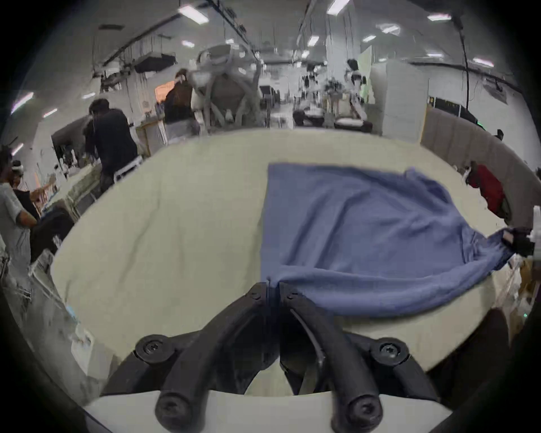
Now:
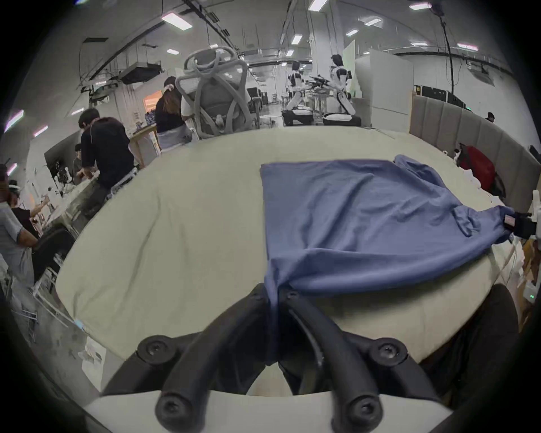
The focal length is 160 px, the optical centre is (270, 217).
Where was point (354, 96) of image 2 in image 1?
[367, 101]
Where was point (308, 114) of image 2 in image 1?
[319, 115]
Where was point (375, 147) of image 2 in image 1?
[384, 155]
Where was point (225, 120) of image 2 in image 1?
[235, 115]
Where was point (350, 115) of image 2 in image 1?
[361, 120]
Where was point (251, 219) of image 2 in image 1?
[252, 220]
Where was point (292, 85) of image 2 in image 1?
[306, 86]
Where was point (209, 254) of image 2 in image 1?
[205, 253]
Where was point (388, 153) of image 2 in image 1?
[398, 164]
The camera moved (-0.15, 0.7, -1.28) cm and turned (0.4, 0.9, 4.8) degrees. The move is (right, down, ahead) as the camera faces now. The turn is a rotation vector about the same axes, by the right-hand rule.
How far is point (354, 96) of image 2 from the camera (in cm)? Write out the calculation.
Match in image 1: (367, 101)
Lens distortion: too large to triangulate
Depth ≈ 243.7 cm
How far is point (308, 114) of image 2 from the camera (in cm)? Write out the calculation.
Match in image 1: (319, 115)
Lens distortion: too large to triangulate
Depth ≈ 308.1 cm
